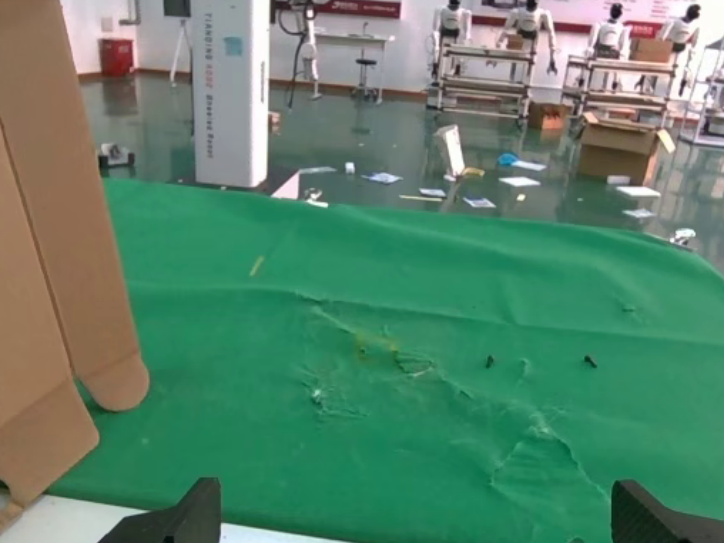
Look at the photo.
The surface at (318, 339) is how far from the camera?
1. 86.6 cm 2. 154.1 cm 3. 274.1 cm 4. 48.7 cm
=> 4. 48.7 cm
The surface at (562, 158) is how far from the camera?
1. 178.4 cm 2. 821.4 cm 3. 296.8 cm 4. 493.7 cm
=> 4. 493.7 cm
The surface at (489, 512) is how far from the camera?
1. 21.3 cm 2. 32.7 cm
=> 2. 32.7 cm
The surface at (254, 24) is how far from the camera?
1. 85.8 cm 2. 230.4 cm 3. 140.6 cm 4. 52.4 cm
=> 2. 230.4 cm
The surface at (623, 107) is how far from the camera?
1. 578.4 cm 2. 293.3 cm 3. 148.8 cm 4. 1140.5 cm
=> 1. 578.4 cm
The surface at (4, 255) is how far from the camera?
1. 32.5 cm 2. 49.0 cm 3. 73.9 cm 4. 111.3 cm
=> 1. 32.5 cm
